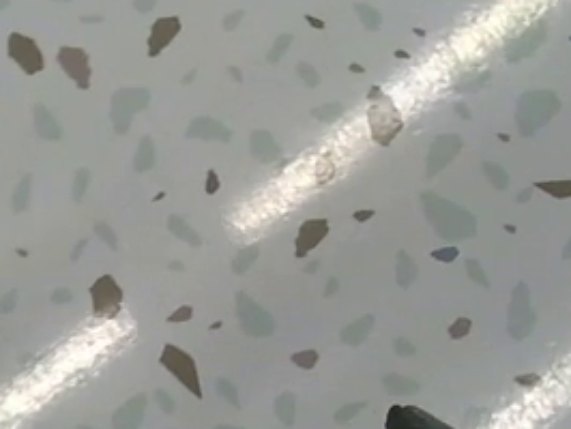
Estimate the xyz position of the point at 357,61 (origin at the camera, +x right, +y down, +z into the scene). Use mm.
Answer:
(29, -64, 364)

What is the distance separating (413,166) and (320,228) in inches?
1.82

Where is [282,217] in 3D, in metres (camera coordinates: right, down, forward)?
(-0.002, 0.002, 0.359)

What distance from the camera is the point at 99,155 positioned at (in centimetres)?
35.7

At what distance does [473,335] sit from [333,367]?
2.35 inches

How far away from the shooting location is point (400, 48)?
1.198ft

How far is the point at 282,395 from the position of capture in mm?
354

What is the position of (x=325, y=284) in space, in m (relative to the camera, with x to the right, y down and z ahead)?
(0.016, 0.030, 0.358)

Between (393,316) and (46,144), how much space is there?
0.166 metres

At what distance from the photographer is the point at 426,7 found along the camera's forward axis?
367 mm

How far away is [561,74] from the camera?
1.205 feet

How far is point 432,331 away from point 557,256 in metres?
0.060

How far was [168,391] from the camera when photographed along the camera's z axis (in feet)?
1.155

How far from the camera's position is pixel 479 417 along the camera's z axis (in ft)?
1.172

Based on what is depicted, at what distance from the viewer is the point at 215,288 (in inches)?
14.00

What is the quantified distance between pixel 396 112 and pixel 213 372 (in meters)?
0.134

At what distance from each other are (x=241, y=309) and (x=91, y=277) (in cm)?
6.6

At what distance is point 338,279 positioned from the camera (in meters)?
0.358
